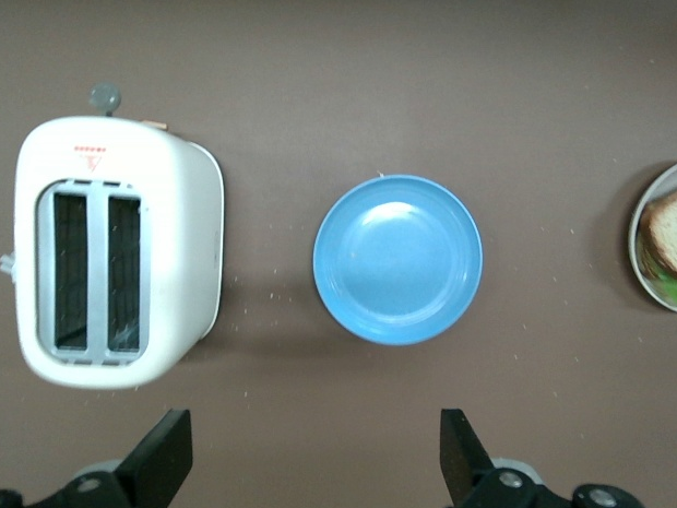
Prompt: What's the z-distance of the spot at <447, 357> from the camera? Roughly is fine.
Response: 21 inches

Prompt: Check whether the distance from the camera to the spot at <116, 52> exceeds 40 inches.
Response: Nope

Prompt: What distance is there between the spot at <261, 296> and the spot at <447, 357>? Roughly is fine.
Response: 10 inches

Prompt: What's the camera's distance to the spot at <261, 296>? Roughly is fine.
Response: 20 inches

